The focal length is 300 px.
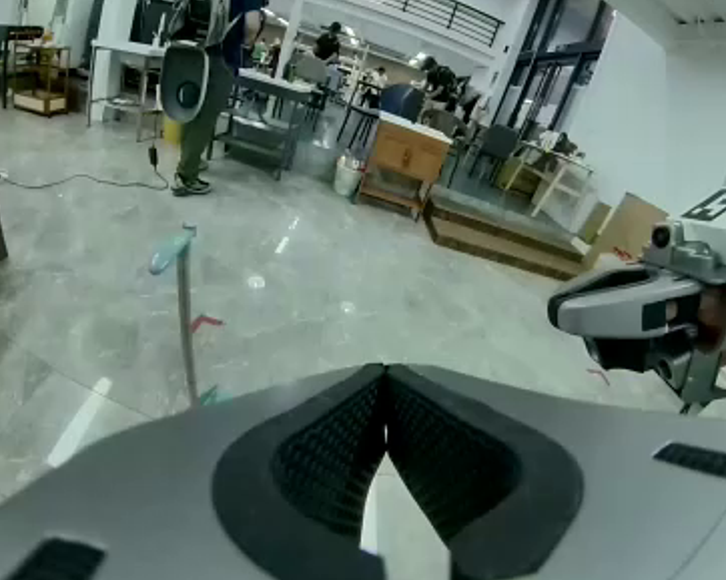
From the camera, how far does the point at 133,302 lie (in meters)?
1.028

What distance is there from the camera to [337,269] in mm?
1640

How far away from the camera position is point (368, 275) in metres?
1.681

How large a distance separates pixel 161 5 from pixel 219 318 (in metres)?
3.190

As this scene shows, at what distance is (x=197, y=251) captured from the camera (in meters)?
1.369

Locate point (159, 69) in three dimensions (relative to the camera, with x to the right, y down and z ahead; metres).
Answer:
(-1.841, -1.811, 1.914)

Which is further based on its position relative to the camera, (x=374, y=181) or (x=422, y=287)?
(x=374, y=181)

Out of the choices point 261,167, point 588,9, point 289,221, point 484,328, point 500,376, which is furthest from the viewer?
point 588,9

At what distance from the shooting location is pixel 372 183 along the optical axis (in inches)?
101.77

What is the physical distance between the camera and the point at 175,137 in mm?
2206

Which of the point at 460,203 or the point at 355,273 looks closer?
the point at 355,273

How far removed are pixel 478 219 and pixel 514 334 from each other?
1239 mm

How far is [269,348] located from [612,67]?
4646 mm

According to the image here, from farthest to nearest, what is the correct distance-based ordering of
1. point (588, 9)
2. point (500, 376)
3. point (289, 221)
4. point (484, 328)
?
1. point (588, 9)
2. point (289, 221)
3. point (484, 328)
4. point (500, 376)

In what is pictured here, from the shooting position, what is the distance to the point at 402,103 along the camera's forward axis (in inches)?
101.06

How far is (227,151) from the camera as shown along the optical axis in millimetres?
2493

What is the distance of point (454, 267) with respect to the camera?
207.0cm

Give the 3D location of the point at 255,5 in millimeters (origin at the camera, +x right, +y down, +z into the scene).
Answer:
(-641, -1544, 1172)

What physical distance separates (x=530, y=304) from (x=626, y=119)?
2.653 m

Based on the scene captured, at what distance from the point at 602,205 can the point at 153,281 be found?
394.8 cm

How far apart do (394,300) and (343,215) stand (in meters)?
0.909

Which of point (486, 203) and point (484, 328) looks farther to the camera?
point (486, 203)

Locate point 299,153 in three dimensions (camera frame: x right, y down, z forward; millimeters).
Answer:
(-596, -1228, 2549)
